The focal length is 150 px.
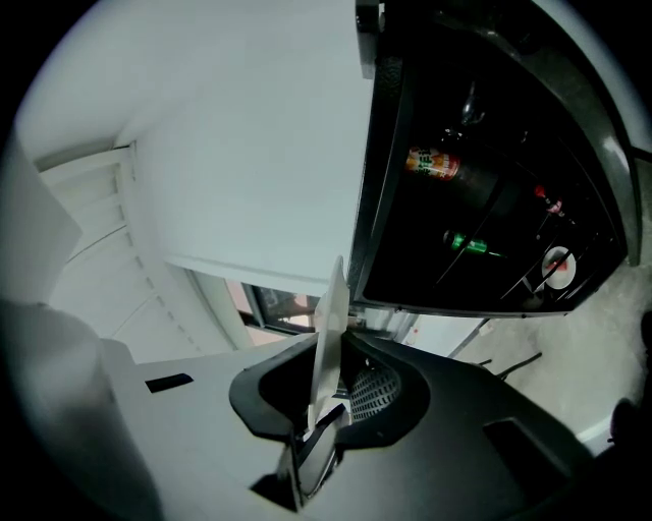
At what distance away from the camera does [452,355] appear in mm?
974

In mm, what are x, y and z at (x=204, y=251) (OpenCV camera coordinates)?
(-769, -48, 763)

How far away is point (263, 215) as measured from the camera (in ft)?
1.948

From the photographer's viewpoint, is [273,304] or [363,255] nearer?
[363,255]

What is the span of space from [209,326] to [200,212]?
164.4cm

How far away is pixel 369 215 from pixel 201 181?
32.27 inches

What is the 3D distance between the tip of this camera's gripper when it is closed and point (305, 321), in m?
1.403

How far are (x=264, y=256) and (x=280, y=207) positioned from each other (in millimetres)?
270

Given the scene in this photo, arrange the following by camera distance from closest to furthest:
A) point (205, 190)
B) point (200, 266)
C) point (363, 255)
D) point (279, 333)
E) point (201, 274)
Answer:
point (363, 255) → point (205, 190) → point (200, 266) → point (201, 274) → point (279, 333)

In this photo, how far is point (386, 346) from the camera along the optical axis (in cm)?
8.0

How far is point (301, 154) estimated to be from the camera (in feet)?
1.488

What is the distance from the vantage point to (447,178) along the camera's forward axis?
21.4cm

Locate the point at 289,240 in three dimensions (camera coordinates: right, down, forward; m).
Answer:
(-0.183, -0.082, 0.638)

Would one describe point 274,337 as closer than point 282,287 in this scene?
No

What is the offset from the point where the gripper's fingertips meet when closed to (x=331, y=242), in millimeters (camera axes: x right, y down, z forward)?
(1, -122, 508)

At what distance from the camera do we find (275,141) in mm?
436

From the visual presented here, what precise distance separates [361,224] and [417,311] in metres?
0.212

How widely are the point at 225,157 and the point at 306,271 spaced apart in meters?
0.604

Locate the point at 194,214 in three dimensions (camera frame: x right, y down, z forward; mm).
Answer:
(-738, -243, 637)

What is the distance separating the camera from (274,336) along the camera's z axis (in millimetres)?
1524

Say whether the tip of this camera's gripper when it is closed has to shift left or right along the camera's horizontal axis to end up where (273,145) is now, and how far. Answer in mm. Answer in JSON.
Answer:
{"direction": "left", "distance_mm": 199}

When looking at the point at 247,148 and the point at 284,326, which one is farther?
the point at 284,326

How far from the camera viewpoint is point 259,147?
449 mm

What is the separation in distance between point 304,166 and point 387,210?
1.500 feet

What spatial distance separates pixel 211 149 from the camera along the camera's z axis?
1.499ft

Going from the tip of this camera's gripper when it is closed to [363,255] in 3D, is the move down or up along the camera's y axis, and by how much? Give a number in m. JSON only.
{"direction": "up", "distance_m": 0.058}

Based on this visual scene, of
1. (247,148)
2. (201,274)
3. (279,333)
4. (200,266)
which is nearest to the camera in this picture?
(247,148)
